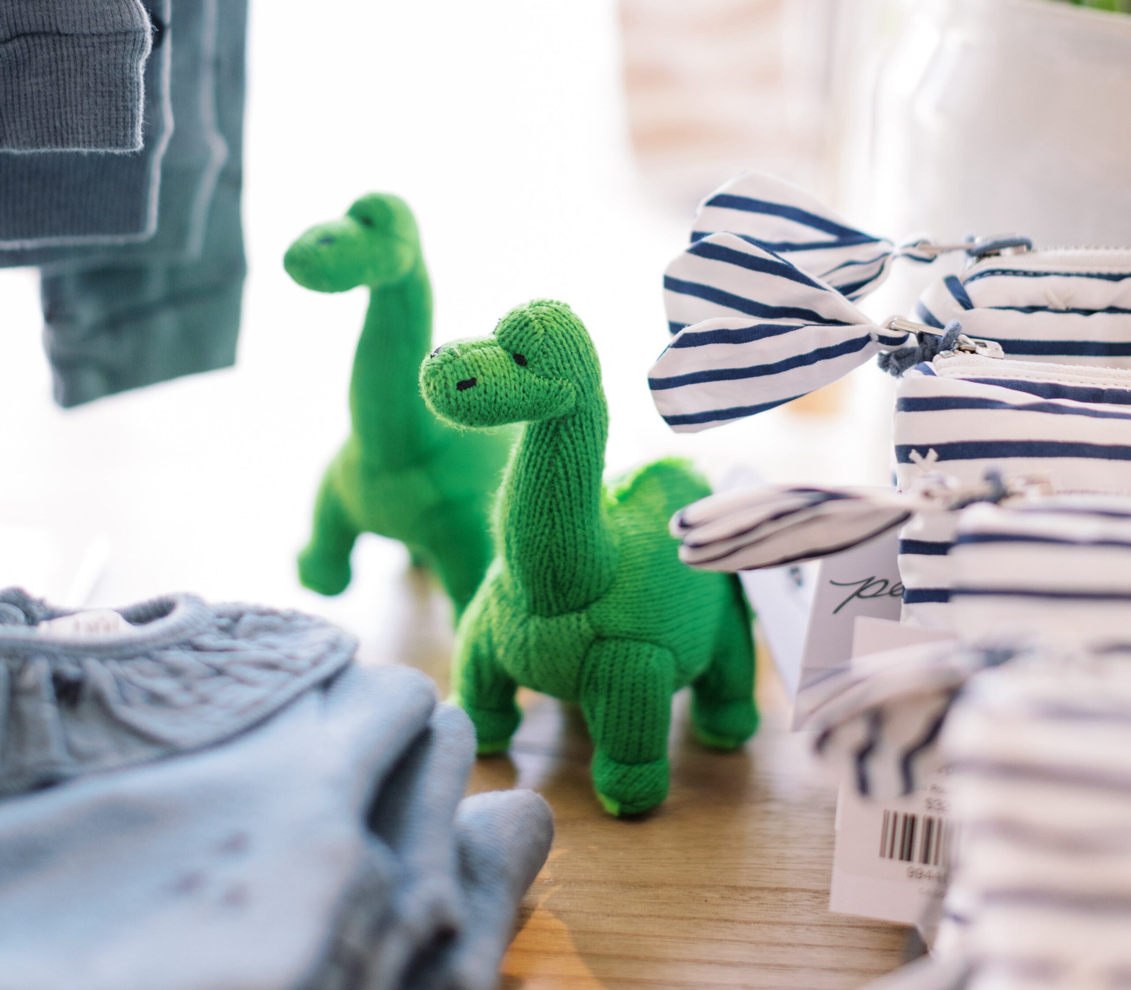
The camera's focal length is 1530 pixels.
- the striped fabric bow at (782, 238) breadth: 4.3 cm.
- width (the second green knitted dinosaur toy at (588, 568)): 8.2 cm.
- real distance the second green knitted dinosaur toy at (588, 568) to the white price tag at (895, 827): 11.6 cm.
